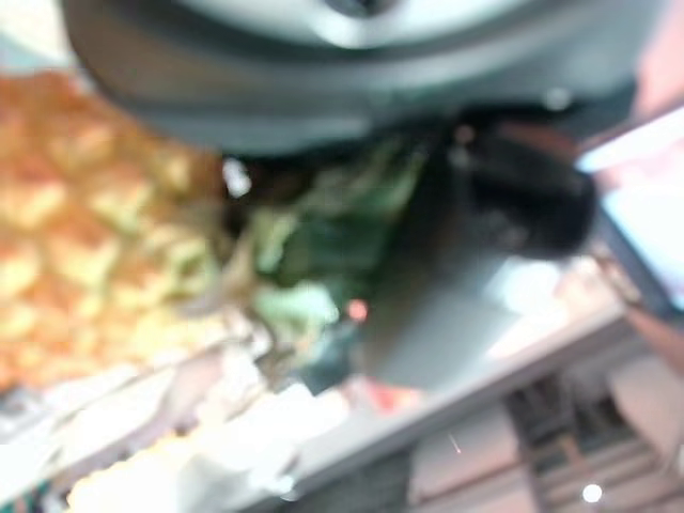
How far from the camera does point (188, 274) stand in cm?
9.0

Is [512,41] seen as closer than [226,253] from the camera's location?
Yes

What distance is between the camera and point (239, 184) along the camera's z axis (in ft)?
0.25

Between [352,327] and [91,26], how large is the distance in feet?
0.30

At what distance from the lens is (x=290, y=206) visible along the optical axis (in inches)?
2.92

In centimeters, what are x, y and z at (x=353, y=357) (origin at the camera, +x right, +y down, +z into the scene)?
(-0.1, 2.3, 8.3)

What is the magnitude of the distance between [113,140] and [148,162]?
0.072 feet

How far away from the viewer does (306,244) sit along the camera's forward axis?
0.254ft

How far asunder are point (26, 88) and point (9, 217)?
4.1 centimetres

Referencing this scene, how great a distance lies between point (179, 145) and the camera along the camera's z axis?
8.6cm

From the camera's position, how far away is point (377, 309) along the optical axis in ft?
0.26

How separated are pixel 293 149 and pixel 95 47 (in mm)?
53

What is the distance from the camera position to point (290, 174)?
74 millimetres

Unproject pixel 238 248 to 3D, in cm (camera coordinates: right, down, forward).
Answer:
(-3.0, -0.5, 8.2)

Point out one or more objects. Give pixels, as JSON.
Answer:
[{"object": "pineapple", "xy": [75, 236]}]

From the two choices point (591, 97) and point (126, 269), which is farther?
point (126, 269)

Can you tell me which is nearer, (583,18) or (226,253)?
(583,18)

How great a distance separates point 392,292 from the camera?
0.07 meters
